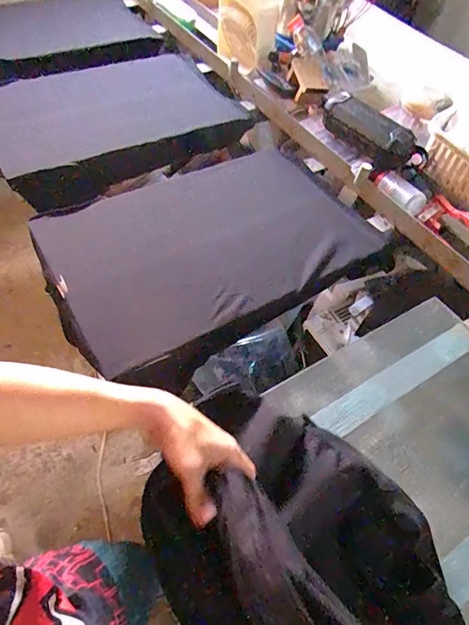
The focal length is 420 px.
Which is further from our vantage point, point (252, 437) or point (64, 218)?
point (64, 218)

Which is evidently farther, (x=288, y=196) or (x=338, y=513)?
(x=288, y=196)

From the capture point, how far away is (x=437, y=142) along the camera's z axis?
36.31 inches

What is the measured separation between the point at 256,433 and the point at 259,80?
41.89 inches

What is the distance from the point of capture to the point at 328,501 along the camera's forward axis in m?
0.48

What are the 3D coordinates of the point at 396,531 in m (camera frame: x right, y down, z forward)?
(0.187, 0.253, 0.482)

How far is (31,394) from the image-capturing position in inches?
15.55

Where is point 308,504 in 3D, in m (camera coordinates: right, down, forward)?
(0.084, 0.219, 0.474)

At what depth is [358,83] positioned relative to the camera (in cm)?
122.4

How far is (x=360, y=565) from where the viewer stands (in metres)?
0.46

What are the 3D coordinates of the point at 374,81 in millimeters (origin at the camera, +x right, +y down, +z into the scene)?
(411, -679, 1227)

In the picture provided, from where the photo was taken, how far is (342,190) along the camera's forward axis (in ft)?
3.29

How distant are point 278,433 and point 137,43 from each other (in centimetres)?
135.0

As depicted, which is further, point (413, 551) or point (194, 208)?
point (194, 208)

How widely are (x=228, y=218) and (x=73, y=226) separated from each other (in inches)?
12.18

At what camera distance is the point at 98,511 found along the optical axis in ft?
4.22

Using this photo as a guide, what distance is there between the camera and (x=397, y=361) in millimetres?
710

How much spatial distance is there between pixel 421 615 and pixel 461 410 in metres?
0.70

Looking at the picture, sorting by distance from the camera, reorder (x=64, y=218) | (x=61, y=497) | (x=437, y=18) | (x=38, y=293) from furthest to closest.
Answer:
(x=437, y=18), (x=38, y=293), (x=61, y=497), (x=64, y=218)

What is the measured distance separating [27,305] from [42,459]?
2.184 ft

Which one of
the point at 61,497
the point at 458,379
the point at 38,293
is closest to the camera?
the point at 458,379

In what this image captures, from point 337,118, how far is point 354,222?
11.07 inches

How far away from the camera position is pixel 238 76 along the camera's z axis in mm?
1238
